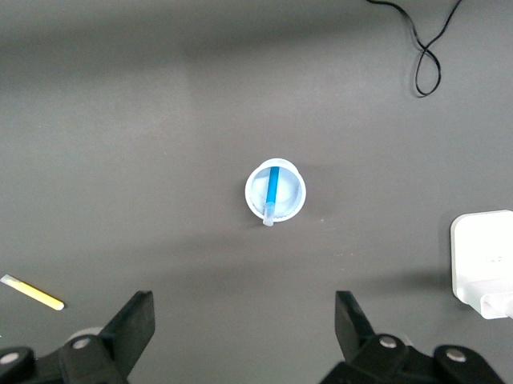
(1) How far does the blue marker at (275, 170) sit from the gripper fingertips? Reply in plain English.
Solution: Straight-line range from the fingertips to the blue marker: 13.4 inches.
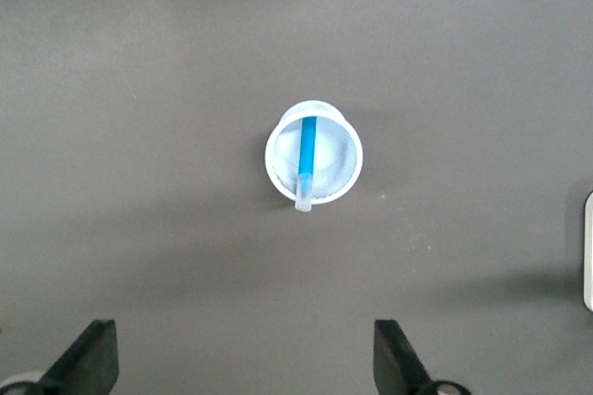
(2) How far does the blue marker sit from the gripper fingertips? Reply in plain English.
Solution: Straight-line range from the fingertips to the blue marker: 10.4 inches.
